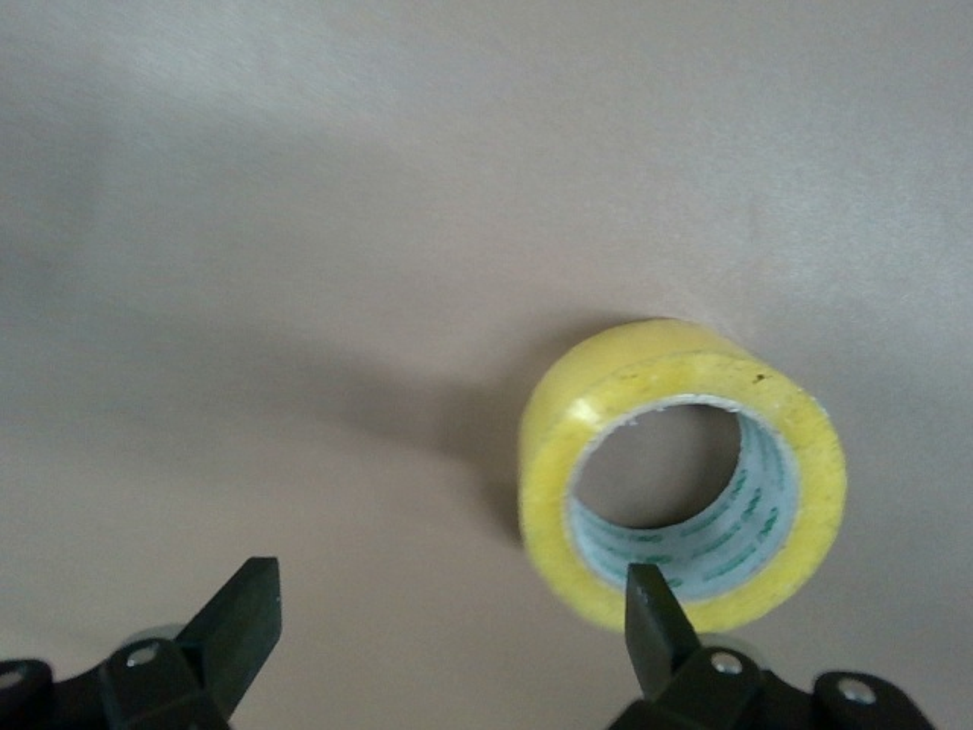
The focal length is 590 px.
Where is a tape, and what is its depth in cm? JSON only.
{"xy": [738, 558], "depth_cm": 21.9}
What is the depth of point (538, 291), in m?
0.228
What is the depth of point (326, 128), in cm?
21.3
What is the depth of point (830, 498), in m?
0.198
